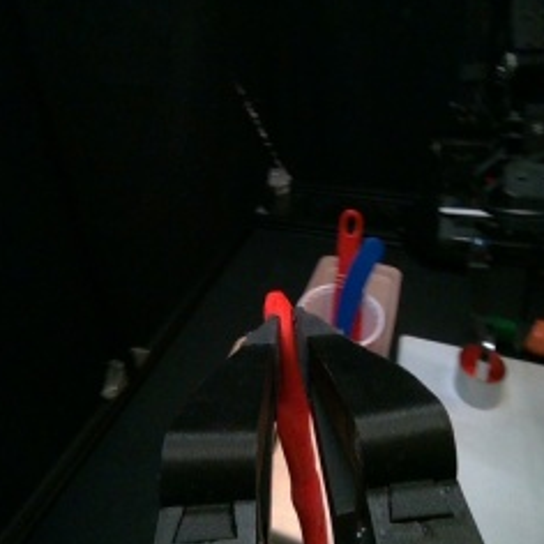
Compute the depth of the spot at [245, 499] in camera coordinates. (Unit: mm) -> 70 mm
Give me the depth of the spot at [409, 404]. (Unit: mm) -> 75 mm
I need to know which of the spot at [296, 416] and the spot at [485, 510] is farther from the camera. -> the spot at [485, 510]
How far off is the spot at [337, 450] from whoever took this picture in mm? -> 108 mm
